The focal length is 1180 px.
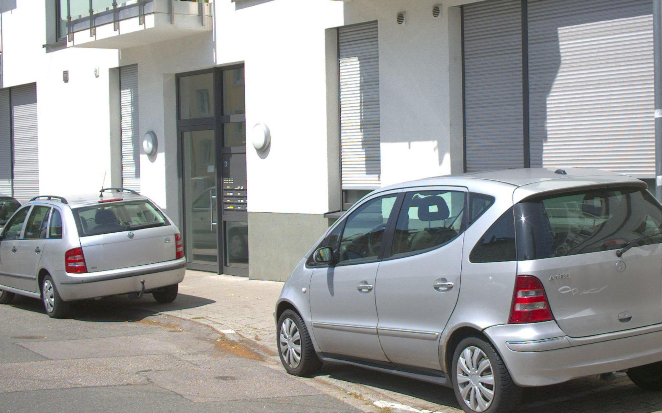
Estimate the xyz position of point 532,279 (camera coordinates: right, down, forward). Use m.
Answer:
(1.23, 0.46, 7.12)

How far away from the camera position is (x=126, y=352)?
1132cm

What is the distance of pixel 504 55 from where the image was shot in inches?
506

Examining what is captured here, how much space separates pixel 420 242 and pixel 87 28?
39.0 ft

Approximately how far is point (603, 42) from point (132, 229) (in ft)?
18.9

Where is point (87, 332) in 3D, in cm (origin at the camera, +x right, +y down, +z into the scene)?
(-261, 141, 1282)

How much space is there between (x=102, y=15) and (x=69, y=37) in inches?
168

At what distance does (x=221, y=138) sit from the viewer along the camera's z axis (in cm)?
1938

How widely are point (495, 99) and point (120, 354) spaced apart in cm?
495

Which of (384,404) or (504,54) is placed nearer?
(384,404)

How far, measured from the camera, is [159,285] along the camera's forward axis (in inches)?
546

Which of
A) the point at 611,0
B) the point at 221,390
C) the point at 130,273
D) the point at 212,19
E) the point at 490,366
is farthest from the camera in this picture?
the point at 212,19

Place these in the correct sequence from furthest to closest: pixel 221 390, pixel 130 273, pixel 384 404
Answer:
1. pixel 130 273
2. pixel 221 390
3. pixel 384 404

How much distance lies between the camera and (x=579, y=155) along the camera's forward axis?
12.0 metres

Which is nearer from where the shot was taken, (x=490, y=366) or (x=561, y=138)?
(x=490, y=366)

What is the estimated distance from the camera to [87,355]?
11.0 m

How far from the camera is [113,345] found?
1175 cm

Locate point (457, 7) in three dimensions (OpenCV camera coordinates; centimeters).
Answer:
(144, -216, 1316)

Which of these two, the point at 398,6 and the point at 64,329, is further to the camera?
the point at 398,6

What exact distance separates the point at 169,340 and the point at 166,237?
222cm

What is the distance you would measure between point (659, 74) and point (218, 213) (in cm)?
967

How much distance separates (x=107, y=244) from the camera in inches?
539

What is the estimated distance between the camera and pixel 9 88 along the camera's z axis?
24424mm
